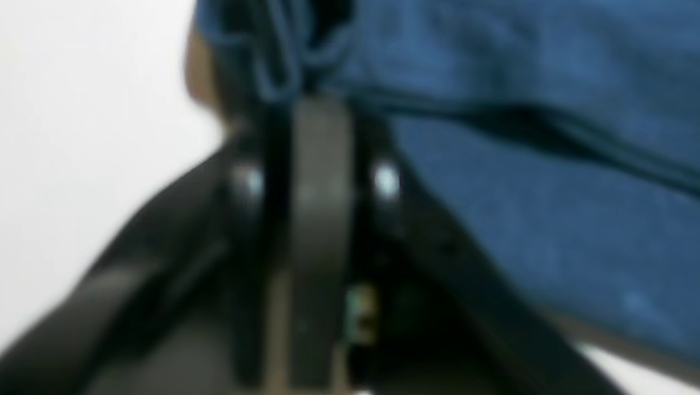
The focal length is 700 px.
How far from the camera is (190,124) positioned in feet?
0.385

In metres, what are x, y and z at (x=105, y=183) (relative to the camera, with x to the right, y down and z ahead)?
(-0.041, -0.002, 0.115)

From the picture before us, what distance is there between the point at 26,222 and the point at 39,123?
0.017m

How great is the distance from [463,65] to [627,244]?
43 mm

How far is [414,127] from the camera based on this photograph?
4.78 inches

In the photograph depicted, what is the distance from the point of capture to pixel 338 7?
0.394ft

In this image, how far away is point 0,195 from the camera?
0.113m

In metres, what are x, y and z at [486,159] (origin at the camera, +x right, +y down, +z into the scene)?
(0.023, -0.007, 0.124)

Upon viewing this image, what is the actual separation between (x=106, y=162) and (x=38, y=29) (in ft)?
0.086

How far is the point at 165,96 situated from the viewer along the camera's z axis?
0.118 metres

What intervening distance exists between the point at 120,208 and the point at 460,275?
61 mm

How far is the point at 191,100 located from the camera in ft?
0.386

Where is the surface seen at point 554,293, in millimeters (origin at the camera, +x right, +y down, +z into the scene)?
(34, 16, 122)

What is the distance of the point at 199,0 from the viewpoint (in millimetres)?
119

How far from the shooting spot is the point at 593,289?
0.124 m

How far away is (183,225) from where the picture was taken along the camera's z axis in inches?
3.41
